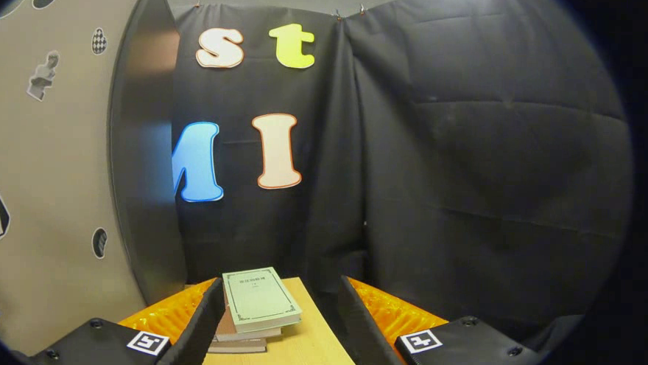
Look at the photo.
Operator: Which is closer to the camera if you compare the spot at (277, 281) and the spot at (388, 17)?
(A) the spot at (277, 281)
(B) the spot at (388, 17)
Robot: A
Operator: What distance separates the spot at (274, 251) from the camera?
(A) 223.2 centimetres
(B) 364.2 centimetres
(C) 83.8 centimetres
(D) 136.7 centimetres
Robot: C
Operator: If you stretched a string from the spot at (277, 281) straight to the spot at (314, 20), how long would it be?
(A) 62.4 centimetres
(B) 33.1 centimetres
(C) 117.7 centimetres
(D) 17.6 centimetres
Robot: C
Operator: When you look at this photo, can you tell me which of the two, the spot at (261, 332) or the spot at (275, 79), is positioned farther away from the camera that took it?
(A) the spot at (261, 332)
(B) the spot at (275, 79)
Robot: B
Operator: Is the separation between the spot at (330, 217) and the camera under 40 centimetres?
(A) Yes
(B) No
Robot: B
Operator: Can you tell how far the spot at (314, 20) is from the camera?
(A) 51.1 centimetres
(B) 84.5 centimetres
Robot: B
